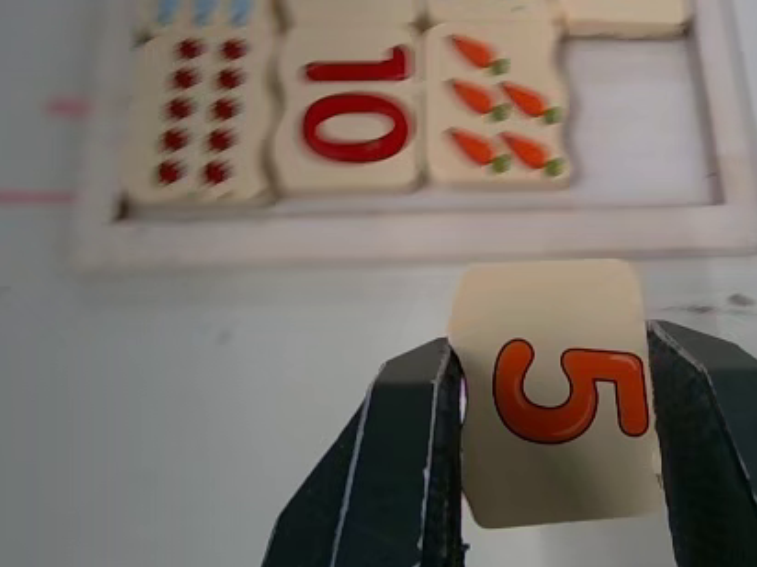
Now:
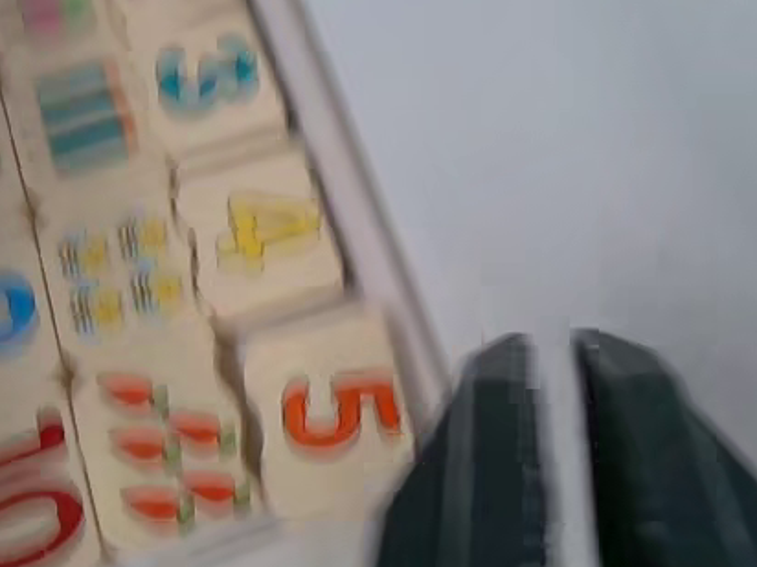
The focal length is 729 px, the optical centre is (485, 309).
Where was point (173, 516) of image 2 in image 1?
[489, 163]
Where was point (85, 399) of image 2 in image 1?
[436, 48]
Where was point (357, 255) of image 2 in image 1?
[699, 11]
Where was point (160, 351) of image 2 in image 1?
[509, 30]
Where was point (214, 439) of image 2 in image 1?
[540, 115]
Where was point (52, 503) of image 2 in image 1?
[388, 119]
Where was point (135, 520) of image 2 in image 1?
[455, 155]
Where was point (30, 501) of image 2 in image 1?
[370, 112]
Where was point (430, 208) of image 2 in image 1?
out of view
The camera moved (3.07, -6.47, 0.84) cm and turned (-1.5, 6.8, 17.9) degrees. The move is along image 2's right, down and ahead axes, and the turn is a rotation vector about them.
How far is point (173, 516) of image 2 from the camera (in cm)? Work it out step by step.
Same point in image 1: (489, 163)
Lens distortion: small
Without the rotation = (489, 163) rotated by (1.5, -6.8, -17.9) degrees = (354, 161)
Shift in y = 161 - 516 = -355 px
Pixels from centre = 161 - 309 = -148 px
Depth = (focal length × move down - pixels from centre × move ahead) / shift = (729 × (-6.47) - (-148) × 0.84) / (-355) = (-4716.63 - (-124.32)) / (-355) = -4592.31 / (-355) = 12.9 cm
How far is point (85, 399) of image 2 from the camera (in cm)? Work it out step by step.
Same point in image 1: (436, 48)
Lens distortion: small
Without the rotation = (436, 48) rotated by (1.5, -6.8, -17.9) degrees = (264, 63)
Shift in y = 63 - 399 = -336 px
Pixels from centre = 63 - 309 = -246 px
Depth = (focal length × move down - pixels from centre × move ahead) / shift = (729 × (-6.47) - (-246) × 0.84) / (-336) = (-4716.63 - (-206.64)) / (-336) = -4509.99 / (-336) = 13.4 cm
